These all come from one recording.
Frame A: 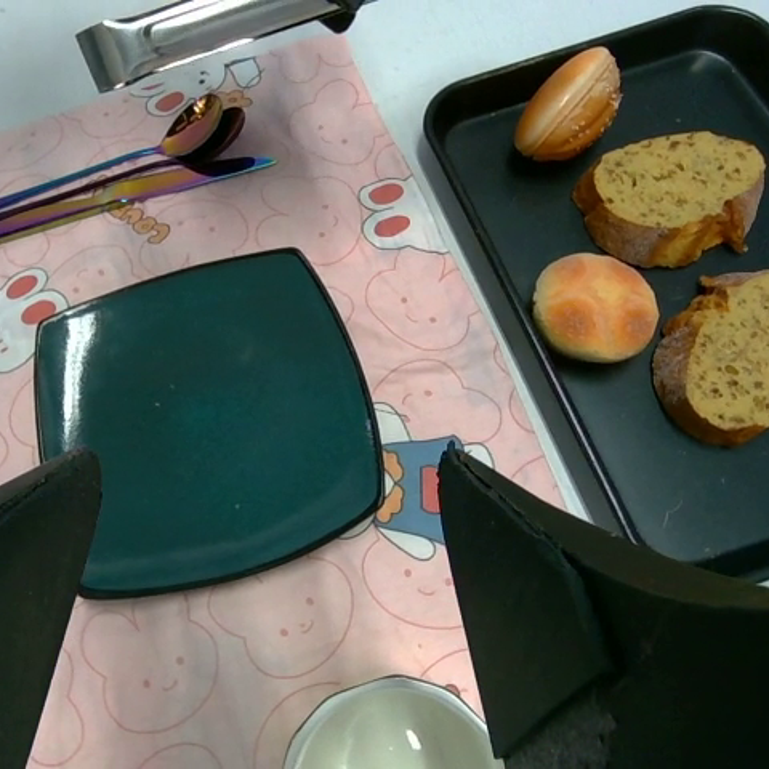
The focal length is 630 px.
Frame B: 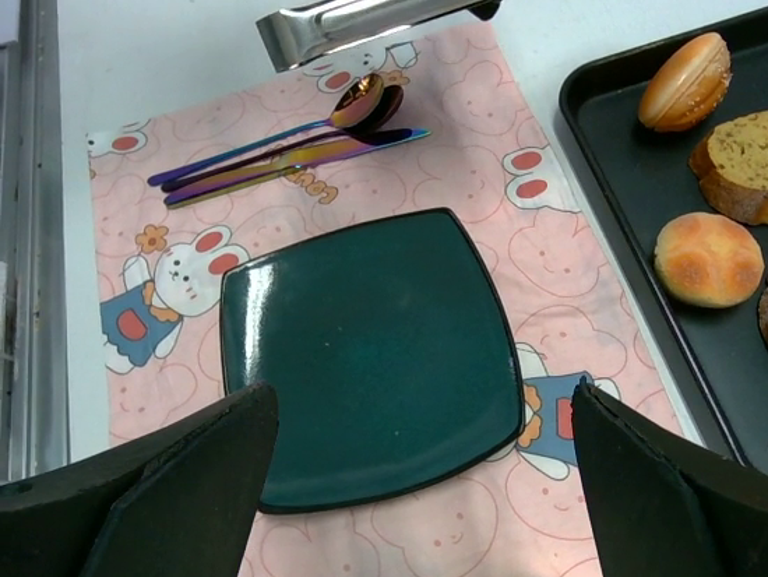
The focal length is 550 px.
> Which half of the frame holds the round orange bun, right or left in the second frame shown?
right
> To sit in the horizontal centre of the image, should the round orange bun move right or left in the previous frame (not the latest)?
left
